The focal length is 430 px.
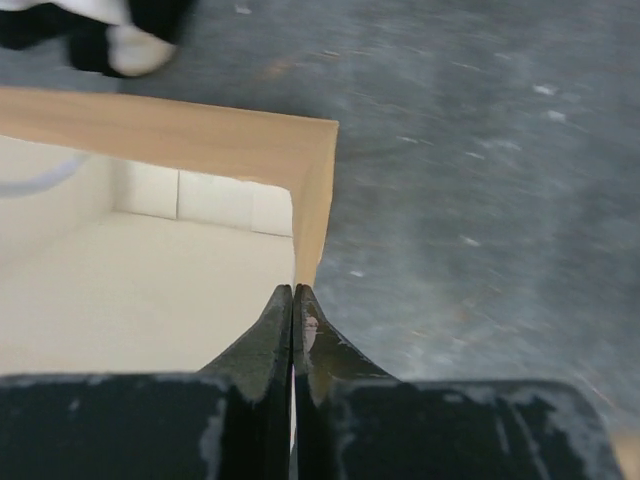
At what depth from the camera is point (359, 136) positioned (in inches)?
15.40

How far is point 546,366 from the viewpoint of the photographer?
1.418ft

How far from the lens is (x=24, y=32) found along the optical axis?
357 mm

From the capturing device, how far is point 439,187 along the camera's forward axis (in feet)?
1.308

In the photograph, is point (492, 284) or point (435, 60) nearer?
point (435, 60)

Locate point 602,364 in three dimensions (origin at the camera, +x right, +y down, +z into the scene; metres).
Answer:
(0.274, 0.121, 0.430)

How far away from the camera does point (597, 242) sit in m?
0.404

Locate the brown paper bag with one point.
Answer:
(198, 144)

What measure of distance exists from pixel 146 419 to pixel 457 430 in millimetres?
23

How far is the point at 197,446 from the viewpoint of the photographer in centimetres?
3.0

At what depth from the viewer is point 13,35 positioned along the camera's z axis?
359mm

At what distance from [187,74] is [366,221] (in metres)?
0.211

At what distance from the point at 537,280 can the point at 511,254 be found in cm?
3.6

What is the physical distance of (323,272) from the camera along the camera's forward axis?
0.418m

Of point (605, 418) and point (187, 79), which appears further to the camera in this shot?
point (605, 418)

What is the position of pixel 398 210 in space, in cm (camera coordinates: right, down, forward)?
(7.2, -2.7, 40.4)

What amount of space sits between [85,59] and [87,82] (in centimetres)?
2.7

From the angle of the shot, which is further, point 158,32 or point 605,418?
point 605,418
